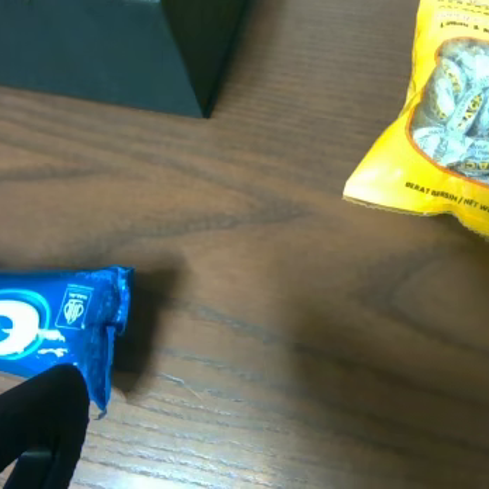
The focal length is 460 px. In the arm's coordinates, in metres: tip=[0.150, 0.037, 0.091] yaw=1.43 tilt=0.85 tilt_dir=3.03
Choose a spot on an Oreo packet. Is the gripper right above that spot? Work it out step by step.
Oreo packet: at (21, 322)
Where the gripper would land: (313, 419)
Offset right in the image: about -0.107 m
Offset up in the image: about 0.031 m
Image right, in the arm's axes = (cos(yaw), sin(yaw)) = (cos(1.43), sin(1.43)) = (0.140, 0.990)
Image up, in the arm's axes = (-sin(yaw), cos(yaw)) = (-0.990, 0.140)
Move = offset right * image right + offset up * image up = -0.107 * (0.140, 0.990) + 0.031 * (-0.990, 0.140) = (-0.046, -0.102) m
New position = tip + move = (0.150, 0.037) + (-0.046, -0.102) = (0.104, -0.065) m
Distance to move = sqrt((-0.046)^2 + (-0.102)^2) = 0.112 m
Lined up (within 0.02 m)? 0.112 >= 0.02, so no
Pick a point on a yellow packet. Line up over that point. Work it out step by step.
Yellow packet: at (481, 156)
Where the gripper would land: (313, 419)
Offset right in the image: about 0.075 m
Offset up in the image: about 0.106 m
Image right, in the arm's axes = (cos(yaw), sin(yaw)) = (cos(1.43), sin(1.43)) = (0.140, 0.990)
Image up, in the arm's axes = (-sin(yaw), cos(yaw)) = (-0.990, 0.140)
Move = offset right * image right + offset up * image up = 0.075 * (0.140, 0.990) + 0.106 * (-0.990, 0.140) = (-0.094, 0.089) m
New position = tip + move = (0.150, 0.037) + (-0.094, 0.089) = (0.056, 0.126) m
Distance to move = sqrt((-0.094)^2 + 0.089^2) = 0.129 m
Lined up already (within 0.02 m)? 0.129 >= 0.02, so no
